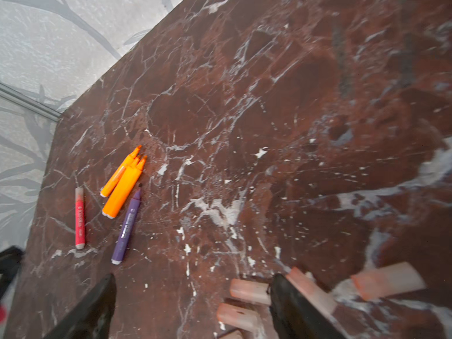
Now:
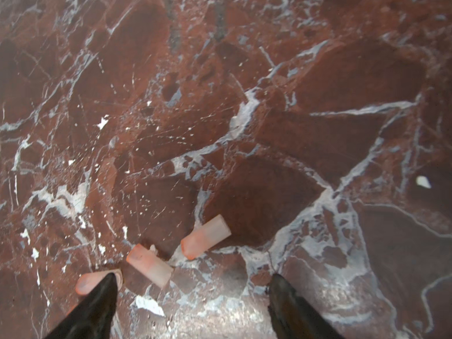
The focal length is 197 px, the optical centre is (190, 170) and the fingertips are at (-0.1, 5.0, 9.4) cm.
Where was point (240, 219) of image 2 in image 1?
[437, 275]
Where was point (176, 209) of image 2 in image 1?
[340, 244]
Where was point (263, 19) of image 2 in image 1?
out of view
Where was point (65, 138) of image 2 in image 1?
[223, 162]
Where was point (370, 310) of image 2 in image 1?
out of view
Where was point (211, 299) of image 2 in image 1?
out of view
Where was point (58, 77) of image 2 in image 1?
[222, 114]
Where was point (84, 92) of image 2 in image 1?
[244, 127]
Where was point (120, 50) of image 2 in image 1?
[283, 94]
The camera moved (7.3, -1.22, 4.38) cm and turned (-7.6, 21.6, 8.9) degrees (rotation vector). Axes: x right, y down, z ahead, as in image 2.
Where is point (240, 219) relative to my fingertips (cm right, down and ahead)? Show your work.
In image 1: (437, 275)
Lens distortion: small
Corrected for the turn = (437, 275) rotated by (7.6, -21.6, -8.9) degrees = (304, 198)
Parallax in x = 304 - 240 = 64 px
Pixels from centre = 304 - 190 = 114 px
Depth = (focal length · move right - pixels from centre · move ahead) / parallax = (197 · 7.3 - 114 · 4.38) / 64 = (1438.1 - 499.32) / 64 = 938.78 / 64 = 14.7 cm
Right of the camera ≈ 3.8 cm
Down from the camera ≈ 3.4 cm
Offset = (right, down, depth) - fingertips = (3.8, 3.4, 14.7) - (-0.1, 5.0, 9.4) = (3.9, -1.6, 5.3) cm
Between the fingers? no
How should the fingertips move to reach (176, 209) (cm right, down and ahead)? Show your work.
In image 1: (340, 244)
Lens distortion: small
Corrected for the turn = (340, 244) rotated by (7.6, -21.6, -8.9) degrees = (248, 191)
Parallax in x = 248 - 176 = 72 px
Pixels from centre = 248 - 190 = 58 px
Depth = (focal length · move right - pixels from centre · move ahead) / parallax = (197 · 7.3 - 58 · 4.38) / 72 = (1438.1 - 254.04) / 72 = 1184.06 / 72 = 16.4 cm
Right of the camera ≈ -1.2 cm
Down from the camera ≈ 3.1 cm
Offset = (right, down, depth) - fingertips = (-1.2, 3.1, 16.4) - (-0.1, 5.0, 9.4) = (-1.1, -1.9, 7.0) cm
Between the fingers? no
